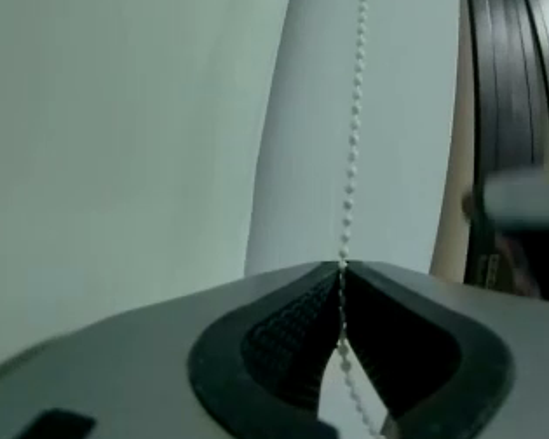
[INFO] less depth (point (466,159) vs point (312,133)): Point (312,133)
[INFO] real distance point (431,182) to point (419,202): 0.027 metres
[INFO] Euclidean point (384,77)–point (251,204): 0.196 metres
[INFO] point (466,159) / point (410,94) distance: 0.154 metres
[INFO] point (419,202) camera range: 0.259 metres
